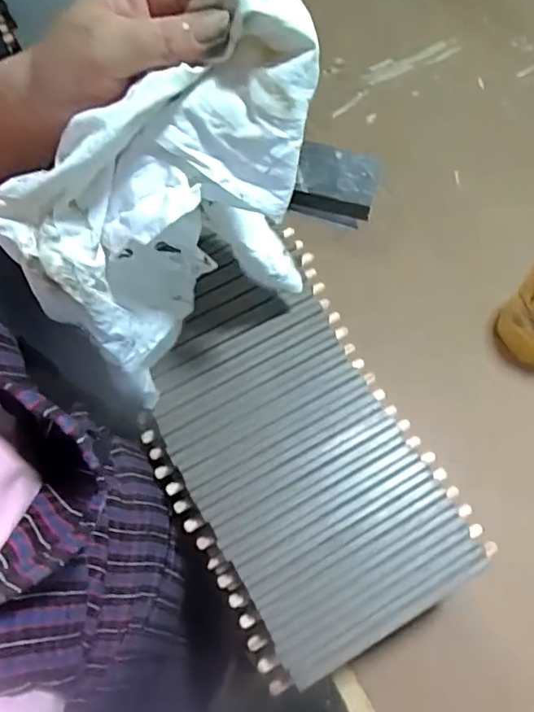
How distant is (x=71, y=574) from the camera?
31.8 cm

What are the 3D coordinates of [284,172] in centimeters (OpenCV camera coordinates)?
(0.9, -9.4, 31.1)

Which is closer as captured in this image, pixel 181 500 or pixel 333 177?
pixel 181 500

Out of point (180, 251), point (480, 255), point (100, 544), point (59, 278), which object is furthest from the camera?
point (480, 255)

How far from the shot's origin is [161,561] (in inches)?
17.73

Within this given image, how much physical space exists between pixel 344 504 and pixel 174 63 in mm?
303

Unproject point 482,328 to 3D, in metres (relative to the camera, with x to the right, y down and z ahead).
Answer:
(0.221, -0.028, 0.612)

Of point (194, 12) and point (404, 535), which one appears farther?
point (404, 535)

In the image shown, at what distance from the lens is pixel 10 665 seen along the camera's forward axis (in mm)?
259

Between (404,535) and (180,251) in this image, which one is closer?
(404,535)

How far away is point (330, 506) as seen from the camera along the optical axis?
43.3 centimetres

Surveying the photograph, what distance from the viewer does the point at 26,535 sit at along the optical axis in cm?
28.3

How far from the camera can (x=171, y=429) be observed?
458 millimetres

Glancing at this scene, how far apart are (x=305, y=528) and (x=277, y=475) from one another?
0.142 feet

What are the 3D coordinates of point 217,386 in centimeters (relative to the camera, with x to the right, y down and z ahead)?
(-3.9, 2.5, 47.5)

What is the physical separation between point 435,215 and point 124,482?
42.6 cm

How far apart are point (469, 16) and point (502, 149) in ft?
1.069

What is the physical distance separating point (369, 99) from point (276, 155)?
50.7 cm

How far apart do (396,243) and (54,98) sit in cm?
42.1

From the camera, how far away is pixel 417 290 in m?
0.633

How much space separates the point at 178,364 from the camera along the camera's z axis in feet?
1.586

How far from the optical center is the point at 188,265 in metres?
0.504

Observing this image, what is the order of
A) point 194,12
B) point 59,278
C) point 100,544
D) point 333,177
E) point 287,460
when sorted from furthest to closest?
point 333,177 > point 287,460 > point 100,544 > point 59,278 > point 194,12
